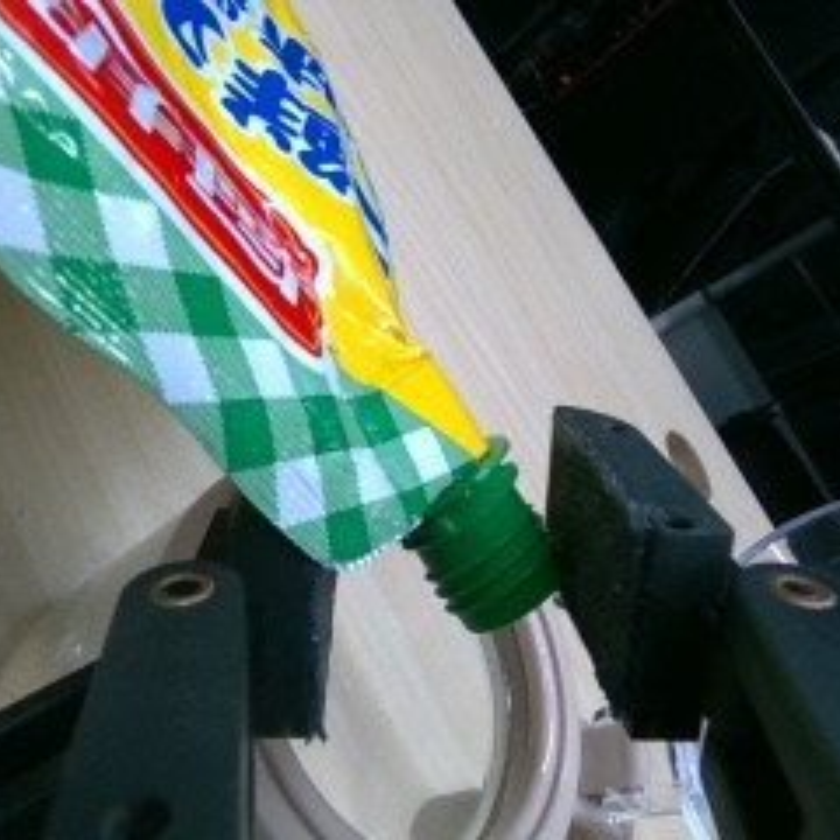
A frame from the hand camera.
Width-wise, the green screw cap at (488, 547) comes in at 1.7 cm.
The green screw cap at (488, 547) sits 9.5 cm from the camera.
